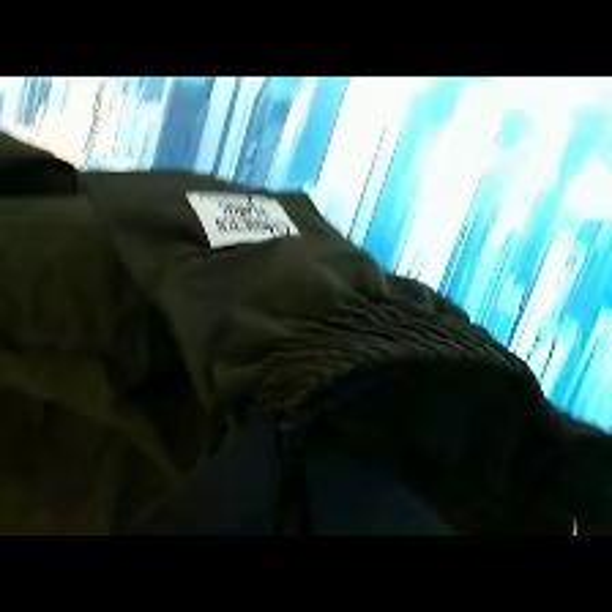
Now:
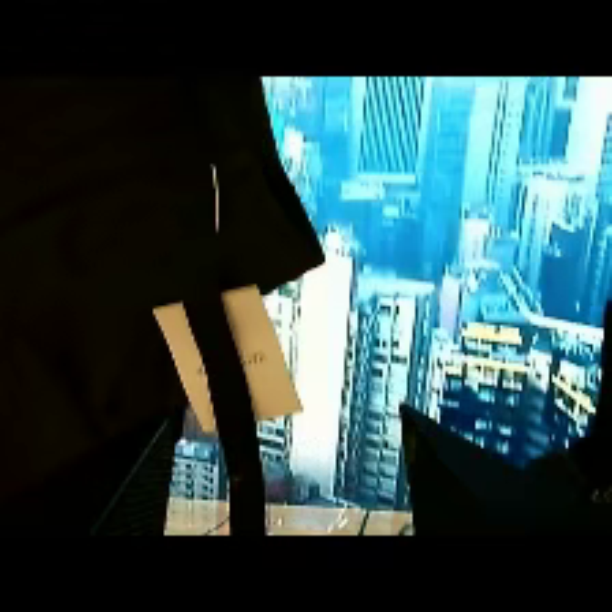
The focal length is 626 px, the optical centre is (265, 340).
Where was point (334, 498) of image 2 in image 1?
out of view
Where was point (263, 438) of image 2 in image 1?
out of view
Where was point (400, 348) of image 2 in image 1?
out of view
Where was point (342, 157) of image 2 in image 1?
out of view
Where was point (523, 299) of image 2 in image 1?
out of view
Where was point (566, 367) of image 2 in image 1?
out of view
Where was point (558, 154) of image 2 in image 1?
out of view
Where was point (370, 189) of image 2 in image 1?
out of view
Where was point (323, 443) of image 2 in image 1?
out of view
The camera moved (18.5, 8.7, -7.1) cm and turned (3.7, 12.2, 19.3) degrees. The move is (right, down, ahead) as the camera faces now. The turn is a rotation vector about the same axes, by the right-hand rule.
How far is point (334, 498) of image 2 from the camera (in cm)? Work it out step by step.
In image 1: out of view, so can't triangulate
Estimated depth ≈ 41.5 cm
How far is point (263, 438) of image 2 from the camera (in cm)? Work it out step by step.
In image 1: out of view, so can't triangulate
Estimated depth ≈ 41.3 cm
